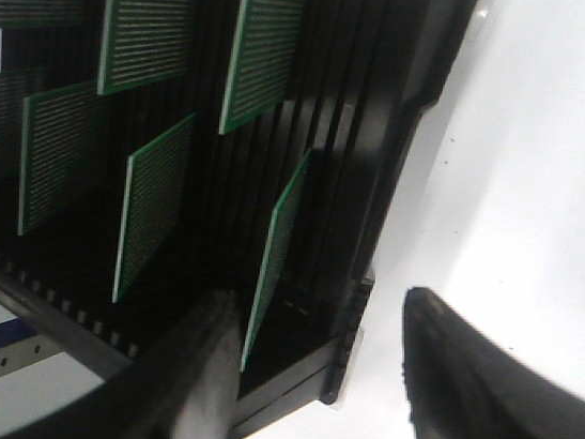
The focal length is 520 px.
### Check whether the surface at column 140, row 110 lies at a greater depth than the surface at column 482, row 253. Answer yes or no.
Yes.

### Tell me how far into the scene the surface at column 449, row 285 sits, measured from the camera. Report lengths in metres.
About 0.230 m.

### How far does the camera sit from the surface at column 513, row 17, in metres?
About 0.204 m.

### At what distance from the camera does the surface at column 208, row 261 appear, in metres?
About 0.268 m.

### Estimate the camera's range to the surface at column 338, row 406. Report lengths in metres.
About 0.268 m.

